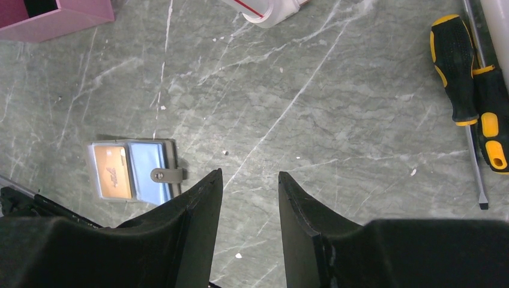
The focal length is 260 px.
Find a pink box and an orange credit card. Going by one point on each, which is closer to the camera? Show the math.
Pink box: pixel (78, 14), depth ≈ 32.8 cm
Orange credit card: pixel (110, 154), depth ≈ 39.9 cm
Depths: 32.8 < 39.9
Answer: pink box
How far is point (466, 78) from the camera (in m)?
0.235
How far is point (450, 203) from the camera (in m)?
0.283
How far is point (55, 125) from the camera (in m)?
0.448
